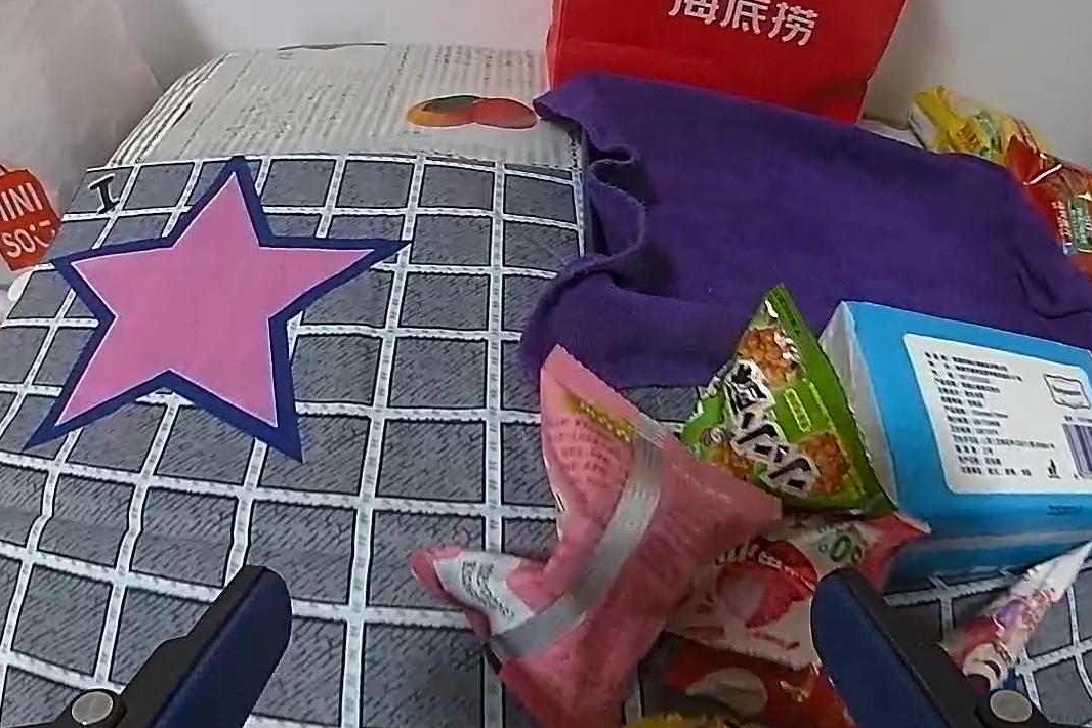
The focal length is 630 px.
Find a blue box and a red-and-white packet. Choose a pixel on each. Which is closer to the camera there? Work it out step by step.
Blue box: pixel (999, 437), depth ~ 18.1 cm
Red-and-white packet: pixel (565, 627), depth ~ 14.5 cm
Depths: 14.5 < 18.1
Closer to the camera: red-and-white packet
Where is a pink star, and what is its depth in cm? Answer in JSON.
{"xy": [196, 307], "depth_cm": 24.6}
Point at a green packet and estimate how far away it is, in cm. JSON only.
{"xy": [777, 418], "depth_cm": 18.2}
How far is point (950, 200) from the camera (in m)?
0.368
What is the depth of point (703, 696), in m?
0.175
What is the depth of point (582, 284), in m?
0.228
